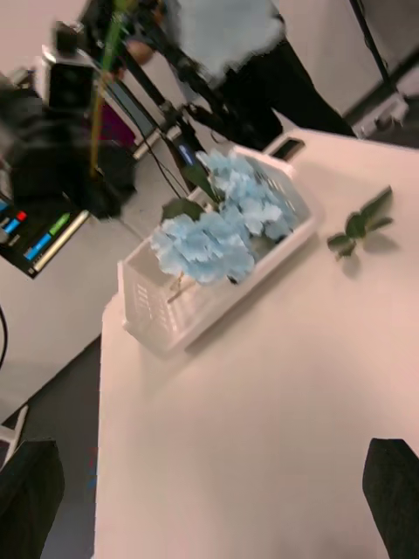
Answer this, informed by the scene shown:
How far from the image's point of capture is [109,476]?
1.773 ft

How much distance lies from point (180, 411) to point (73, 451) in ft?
5.98

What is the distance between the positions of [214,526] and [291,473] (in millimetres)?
109

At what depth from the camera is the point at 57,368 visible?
108.74 inches

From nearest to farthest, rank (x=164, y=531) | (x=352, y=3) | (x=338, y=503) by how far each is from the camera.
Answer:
(x=338, y=503)
(x=164, y=531)
(x=352, y=3)

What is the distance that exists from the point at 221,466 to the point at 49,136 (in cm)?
40.0

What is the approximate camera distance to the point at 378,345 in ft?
1.23

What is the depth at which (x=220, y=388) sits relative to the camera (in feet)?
1.62

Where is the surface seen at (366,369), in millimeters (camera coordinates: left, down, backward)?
(-174, 96, -368)

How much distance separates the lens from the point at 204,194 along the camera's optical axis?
2.373 feet

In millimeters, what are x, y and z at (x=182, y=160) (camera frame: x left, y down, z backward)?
(69, -363, -1033)

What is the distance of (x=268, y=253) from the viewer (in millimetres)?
596

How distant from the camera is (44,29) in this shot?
5.503 ft

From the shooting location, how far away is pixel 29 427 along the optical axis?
259.6 centimetres

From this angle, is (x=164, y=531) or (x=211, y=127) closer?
(x=164, y=531)

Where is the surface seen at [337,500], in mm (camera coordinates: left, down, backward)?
(-121, 202, -311)

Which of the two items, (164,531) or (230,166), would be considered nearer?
(164,531)

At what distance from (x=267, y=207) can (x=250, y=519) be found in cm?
41.4

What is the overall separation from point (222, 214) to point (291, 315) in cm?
18.2

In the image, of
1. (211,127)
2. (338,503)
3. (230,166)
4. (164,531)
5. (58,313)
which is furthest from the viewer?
(58,313)

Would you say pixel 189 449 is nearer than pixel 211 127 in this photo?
Yes

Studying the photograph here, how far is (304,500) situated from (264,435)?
3.28 inches

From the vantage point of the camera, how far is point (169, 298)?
0.73m
